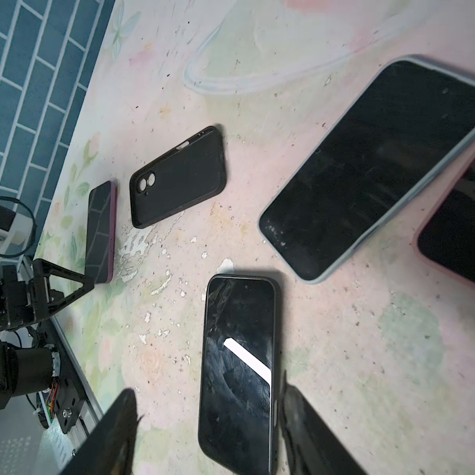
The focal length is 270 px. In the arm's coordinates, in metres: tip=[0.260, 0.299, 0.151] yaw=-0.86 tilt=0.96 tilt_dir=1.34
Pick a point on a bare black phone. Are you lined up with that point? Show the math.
Bare black phone: at (242, 327)
Spot straight below the gripper: (323, 360)
Offset right in the picture ≈ -0.062 m
Offset up in the picture ≈ 0.022 m
Picture right, in the arm's axes = (cos(yaw), sin(yaw)) = (cos(-0.86), sin(-0.86)) = (0.652, -0.758)
Picture up, in the arm's axes = (-sin(yaw), cos(yaw)) = (0.758, 0.652)
Move = offset right × picture right + offset up × picture up = -0.062 × (0.652, -0.758) + 0.022 × (0.758, 0.652) = (-0.024, 0.061) m
Goal = tip + move = (0.260, 0.299) + (-0.024, 0.061) = (0.236, 0.360) m
Length of the move = √((-0.024)² + 0.061²) = 0.066 m
Lined up (within 0.02 m)? 0.066 ≥ 0.02, so no
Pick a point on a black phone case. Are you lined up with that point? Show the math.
Black phone case: at (189, 170)
Spot straight below the gripper: (323, 360)
Offset right in the picture ≈ -0.124 m
Offset up in the picture ≈ 0.185 m
Picture right, in the arm's axes = (cos(yaw), sin(yaw)) = (cos(-0.86), sin(-0.86)) = (0.652, -0.758)
Picture up, in the arm's axes = (-sin(yaw), cos(yaw)) = (0.758, 0.652)
Move = offset right × picture right + offset up × picture up = -0.124 × (0.652, -0.758) + 0.185 × (0.758, 0.652) = (0.059, 0.215) m
Goal = tip + move = (0.260, 0.299) + (0.059, 0.215) = (0.319, 0.514) m
Length of the move = √(0.059² + 0.215²) = 0.223 m
Lined up (within 0.02 m)? 0.223 ≥ 0.02, so no
